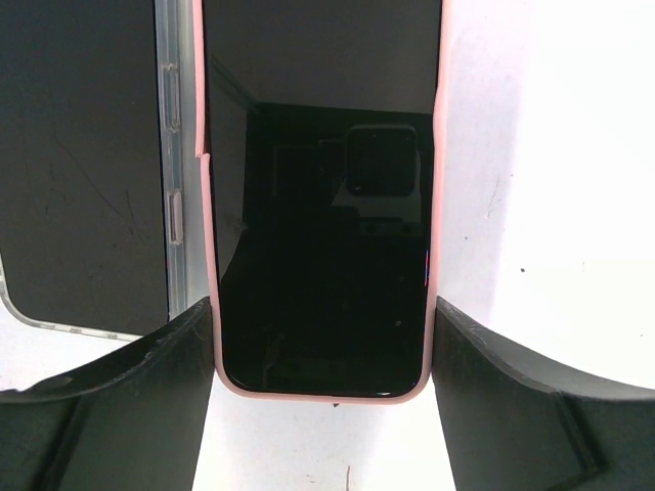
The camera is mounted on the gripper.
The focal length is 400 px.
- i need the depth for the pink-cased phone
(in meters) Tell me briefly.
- Estimated at 0.114 meters.
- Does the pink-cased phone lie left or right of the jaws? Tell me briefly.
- Looks like left.
